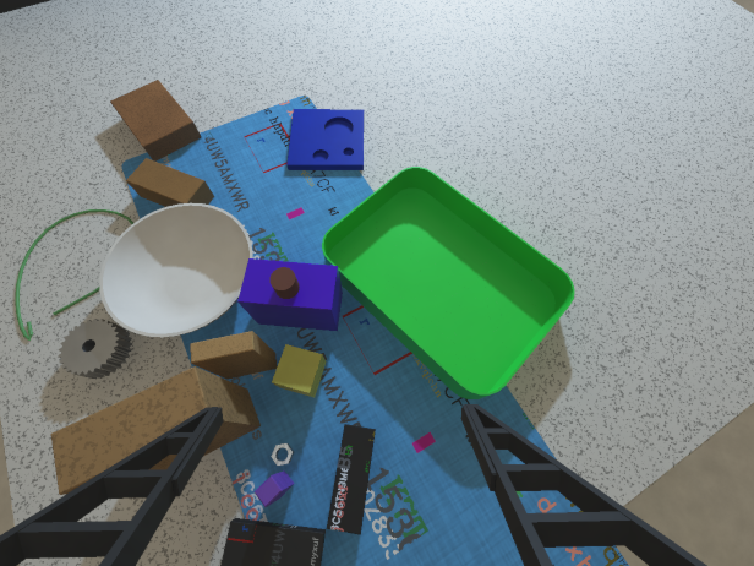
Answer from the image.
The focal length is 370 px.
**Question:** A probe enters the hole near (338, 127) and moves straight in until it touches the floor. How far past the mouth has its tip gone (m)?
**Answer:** 0.006

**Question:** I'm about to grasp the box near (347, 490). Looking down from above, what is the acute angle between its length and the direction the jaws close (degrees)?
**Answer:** 80

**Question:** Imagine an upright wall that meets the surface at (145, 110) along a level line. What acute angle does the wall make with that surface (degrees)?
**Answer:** 90

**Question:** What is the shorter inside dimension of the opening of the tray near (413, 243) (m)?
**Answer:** 0.154

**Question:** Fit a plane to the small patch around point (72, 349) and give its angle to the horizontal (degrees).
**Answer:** 0

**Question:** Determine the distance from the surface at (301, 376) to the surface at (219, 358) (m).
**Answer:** 0.071

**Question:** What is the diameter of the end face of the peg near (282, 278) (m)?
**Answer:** 0.021

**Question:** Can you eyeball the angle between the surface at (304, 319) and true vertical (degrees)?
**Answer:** 0

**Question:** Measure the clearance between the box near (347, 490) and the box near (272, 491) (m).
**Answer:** 0.035

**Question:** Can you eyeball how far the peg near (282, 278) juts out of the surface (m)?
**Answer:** 0.020

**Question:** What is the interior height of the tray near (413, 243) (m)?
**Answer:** 0.036

